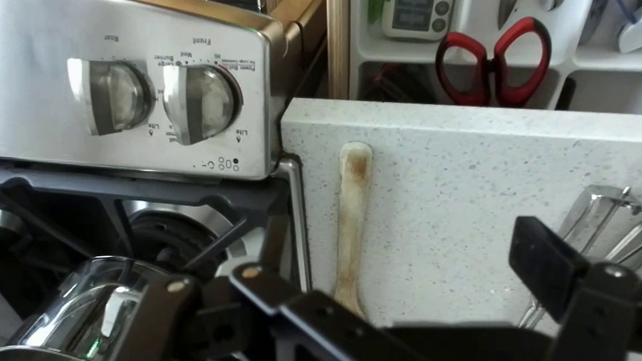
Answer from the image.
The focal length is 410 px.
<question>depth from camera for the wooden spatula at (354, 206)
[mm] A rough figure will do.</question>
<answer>334 mm</answer>
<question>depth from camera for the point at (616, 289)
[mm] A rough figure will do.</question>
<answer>105 mm</answer>
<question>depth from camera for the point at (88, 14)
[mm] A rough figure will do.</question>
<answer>284 mm</answer>
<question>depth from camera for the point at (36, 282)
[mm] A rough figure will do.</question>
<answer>431 mm</answer>
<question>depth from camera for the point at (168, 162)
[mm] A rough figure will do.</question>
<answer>313 mm</answer>
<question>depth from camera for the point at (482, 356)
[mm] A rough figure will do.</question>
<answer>86 mm</answer>
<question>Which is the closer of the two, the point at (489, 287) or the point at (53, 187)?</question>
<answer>the point at (53, 187)</answer>
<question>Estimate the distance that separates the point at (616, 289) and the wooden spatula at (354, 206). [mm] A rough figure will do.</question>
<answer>234 mm</answer>
